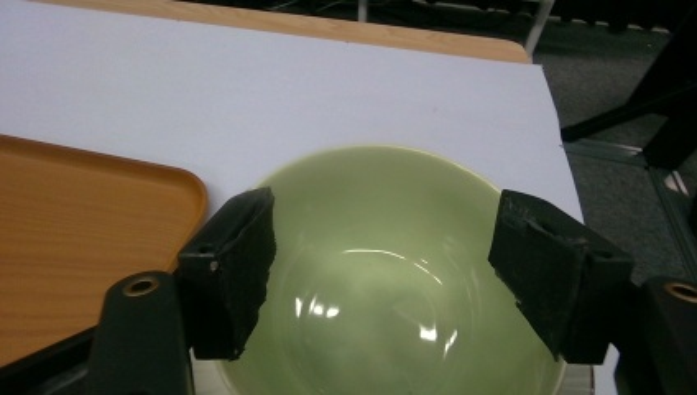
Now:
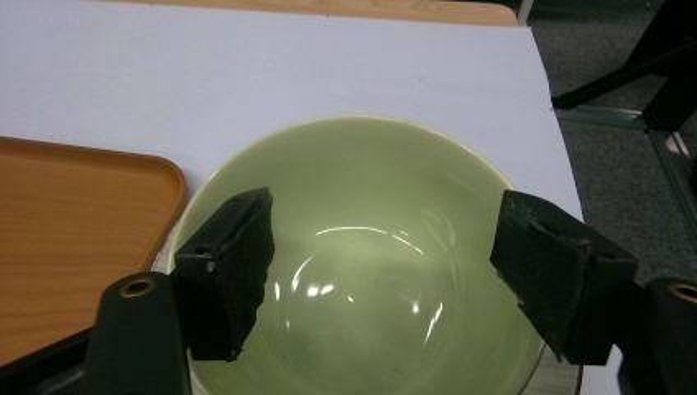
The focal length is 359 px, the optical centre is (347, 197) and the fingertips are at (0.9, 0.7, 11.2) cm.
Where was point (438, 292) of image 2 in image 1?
[452, 319]
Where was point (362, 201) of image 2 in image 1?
[382, 225]
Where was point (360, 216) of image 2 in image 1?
[376, 240]
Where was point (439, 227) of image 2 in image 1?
[457, 255]
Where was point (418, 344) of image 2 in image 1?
[433, 369]
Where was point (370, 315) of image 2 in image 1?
[386, 337]
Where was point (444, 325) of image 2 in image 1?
[458, 351]
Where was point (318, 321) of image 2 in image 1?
[335, 340]
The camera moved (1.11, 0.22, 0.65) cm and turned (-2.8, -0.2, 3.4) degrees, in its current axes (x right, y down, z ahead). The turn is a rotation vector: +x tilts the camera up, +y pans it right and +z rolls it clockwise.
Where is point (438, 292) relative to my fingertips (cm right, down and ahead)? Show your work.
Same point in image 1: (452, 319)
Lens distortion: small
With the camera's turn undone = (452, 319) rotated by (2.8, 0.2, -3.4) degrees = (458, 294)
Shift in x = 458 − 438 = 20 px
Pixels from centre = 458 − 347 = 111 px
Depth = (focal length × move right − pixels from centre × move ahead) / shift = (359 × 1.11 − 111 × 0.65) / 20 = (398.49 − 72.15) / 20 = 326.34 / 20 = 16.3 cm
Right of the camera = (x − centre x) × depth / focal length = (438 − 347) × 16.3 / 359 = 4.1 cm
Down from the camera = (y − centre y) × depth / focal length = (292 − 197) × 16.3 / 359 = 4.3 cm
From the fingertips = (right, down, depth) − fingertips = (4.1, 4.3, 16.3) − (0.9, 0.7, 11.2) = (3.2, 3.6, 5.1) cm
Is that point where the fingertips would close? no
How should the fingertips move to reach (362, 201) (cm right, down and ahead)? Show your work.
Same point in image 1: (382, 225)
Lens distortion: small
With the camera's turn undone = (382, 225) rotated by (2.8, 0.2, -3.4) degrees = (384, 205)
Shift in x = 384 − 362 = 22 px
Pixels from centre = 384 − 347 = 37 px
Depth = (focal length × move right − pixels from centre × move ahead) / shift = (359 × 1.11 − 37 × 0.65) / 22 = (398.49 − 24.05) / 22 = 374.44 / 22 = 17.0 cm
Right of the camera = (x − centre x) × depth / focal length = (362 − 347) × 17.0 / 359 = 0.7 cm
Down from the camera = (y − centre y) × depth / focal length = (201 − 197) × 17.0 / 359 = 0.2 cm
From the fingertips = (right, down, depth) − fingertips = (0.7, 0.2, 17.0) − (0.9, 0.7, 11.2) = (-0.2, -0.5, 5.8) cm
Is that point where the fingertips would close? no
